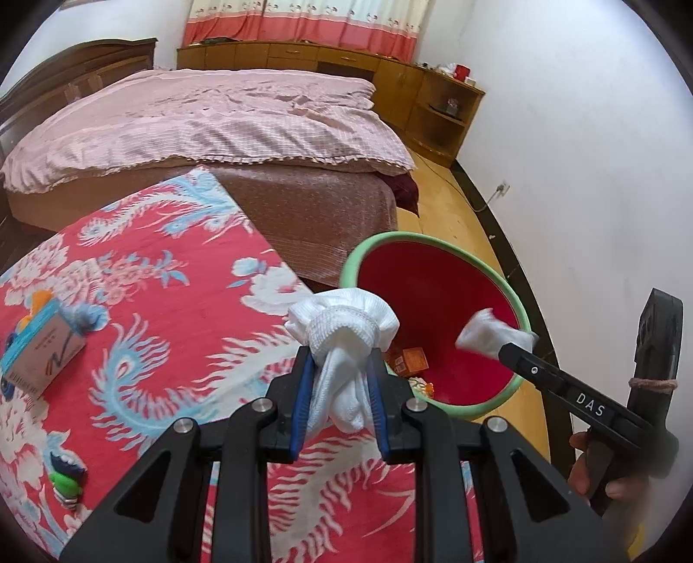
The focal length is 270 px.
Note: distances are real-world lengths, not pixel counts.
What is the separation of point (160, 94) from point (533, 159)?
2.080 m

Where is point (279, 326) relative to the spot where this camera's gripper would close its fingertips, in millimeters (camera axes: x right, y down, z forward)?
(-49, -4, 70)

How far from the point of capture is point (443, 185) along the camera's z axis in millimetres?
1807

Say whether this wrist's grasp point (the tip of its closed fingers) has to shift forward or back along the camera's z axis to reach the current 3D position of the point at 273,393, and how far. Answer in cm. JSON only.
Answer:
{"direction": "back", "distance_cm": 4.6}

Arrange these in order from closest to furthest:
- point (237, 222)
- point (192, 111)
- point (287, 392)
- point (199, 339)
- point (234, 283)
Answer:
point (287, 392), point (199, 339), point (234, 283), point (237, 222), point (192, 111)

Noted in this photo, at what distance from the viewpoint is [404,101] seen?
6.796ft

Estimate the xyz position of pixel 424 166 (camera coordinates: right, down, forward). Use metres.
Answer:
(0.669, -0.992, 1.964)

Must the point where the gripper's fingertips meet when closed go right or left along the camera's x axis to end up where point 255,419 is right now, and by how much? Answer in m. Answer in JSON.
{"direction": "left", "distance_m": 0.026}

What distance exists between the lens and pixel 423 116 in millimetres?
2011

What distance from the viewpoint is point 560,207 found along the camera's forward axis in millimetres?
888

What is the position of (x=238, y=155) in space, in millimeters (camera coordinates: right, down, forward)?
(-248, -312, 543)

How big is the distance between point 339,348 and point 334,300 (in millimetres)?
27

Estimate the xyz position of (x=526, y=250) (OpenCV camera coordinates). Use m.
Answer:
(0.932, -0.182, 1.117)

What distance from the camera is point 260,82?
106.4 centimetres

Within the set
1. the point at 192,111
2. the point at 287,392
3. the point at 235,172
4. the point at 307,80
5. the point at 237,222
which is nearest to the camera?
the point at 287,392

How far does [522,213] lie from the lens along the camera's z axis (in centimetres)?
116.2

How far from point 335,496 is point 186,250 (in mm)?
247

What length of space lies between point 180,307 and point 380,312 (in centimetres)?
16.2

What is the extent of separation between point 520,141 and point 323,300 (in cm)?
171.3

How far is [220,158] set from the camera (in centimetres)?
53.5

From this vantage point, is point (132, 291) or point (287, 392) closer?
point (287, 392)

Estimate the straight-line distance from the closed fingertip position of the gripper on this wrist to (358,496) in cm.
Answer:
9.9

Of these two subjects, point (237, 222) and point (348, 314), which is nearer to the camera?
point (348, 314)

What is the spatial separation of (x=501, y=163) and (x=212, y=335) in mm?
1810

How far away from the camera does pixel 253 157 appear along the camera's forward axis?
21.51 inches

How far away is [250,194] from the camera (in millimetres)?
579

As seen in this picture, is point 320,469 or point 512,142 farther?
point 512,142
